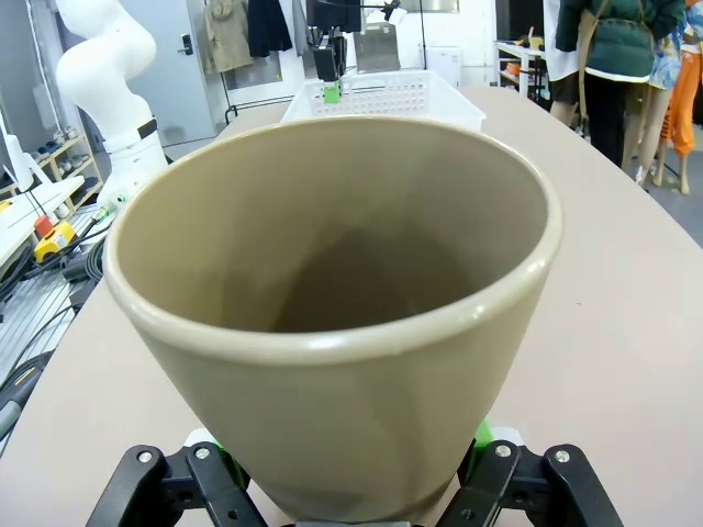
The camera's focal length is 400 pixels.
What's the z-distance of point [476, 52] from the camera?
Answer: 343.6 cm
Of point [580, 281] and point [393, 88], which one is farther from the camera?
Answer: point [393, 88]
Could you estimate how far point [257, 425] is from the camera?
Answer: 6.1 cm
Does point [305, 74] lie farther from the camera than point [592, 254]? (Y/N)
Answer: Y
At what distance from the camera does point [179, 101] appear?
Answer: 339.3 cm
